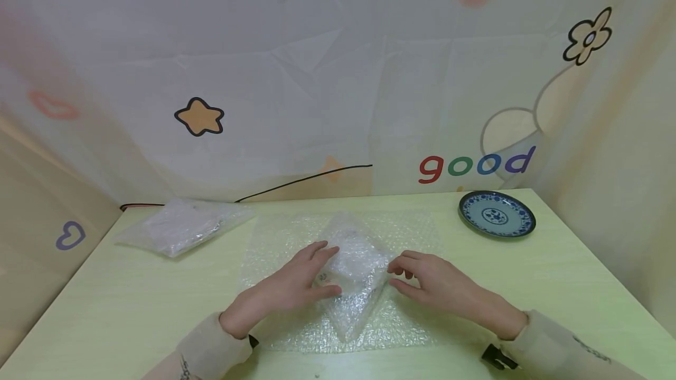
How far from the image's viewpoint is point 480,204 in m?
0.622

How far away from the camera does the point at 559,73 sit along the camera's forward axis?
0.495 metres

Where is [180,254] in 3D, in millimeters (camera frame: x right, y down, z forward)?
(-303, 139, 536)

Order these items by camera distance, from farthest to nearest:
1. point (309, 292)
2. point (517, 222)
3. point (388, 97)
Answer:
1. point (517, 222)
2. point (388, 97)
3. point (309, 292)

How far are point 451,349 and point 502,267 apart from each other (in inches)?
7.57

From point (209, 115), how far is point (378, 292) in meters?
0.473

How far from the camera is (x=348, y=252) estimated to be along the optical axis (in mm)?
492

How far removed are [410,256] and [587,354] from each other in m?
0.221

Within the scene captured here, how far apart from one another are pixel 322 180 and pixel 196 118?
0.293m

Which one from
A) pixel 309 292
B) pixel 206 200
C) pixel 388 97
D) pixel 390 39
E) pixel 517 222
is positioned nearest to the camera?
pixel 309 292

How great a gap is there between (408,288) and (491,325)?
112mm

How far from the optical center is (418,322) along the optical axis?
42.8 cm

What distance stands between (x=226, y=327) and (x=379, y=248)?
30.7 cm

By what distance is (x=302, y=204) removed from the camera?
0.655m

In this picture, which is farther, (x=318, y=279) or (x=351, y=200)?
(x=351, y=200)

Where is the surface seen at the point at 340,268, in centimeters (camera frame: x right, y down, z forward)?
(1.1, 15.1, 47.3)

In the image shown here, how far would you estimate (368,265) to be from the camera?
47.1cm

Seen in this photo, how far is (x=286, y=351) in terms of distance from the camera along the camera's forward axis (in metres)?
0.408

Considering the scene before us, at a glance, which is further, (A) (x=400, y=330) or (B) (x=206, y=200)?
(B) (x=206, y=200)

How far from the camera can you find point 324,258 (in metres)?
0.436

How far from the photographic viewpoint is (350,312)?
1.409 feet

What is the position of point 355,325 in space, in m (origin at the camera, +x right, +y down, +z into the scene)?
(0.034, 0.235, 0.424)

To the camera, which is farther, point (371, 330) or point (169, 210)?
point (169, 210)
